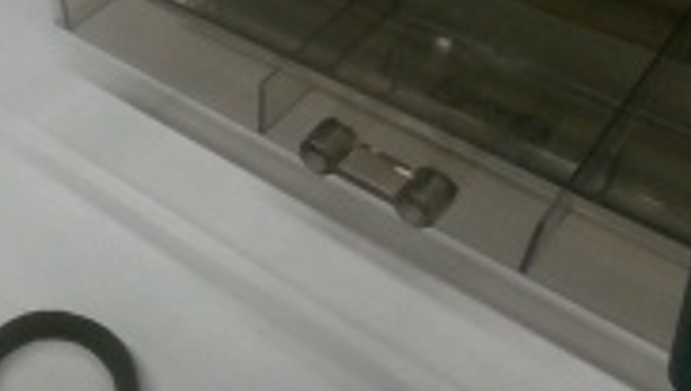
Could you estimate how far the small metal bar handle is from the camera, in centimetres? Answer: 19.3
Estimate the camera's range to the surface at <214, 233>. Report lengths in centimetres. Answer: 23.3
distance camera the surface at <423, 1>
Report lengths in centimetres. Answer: 24.3
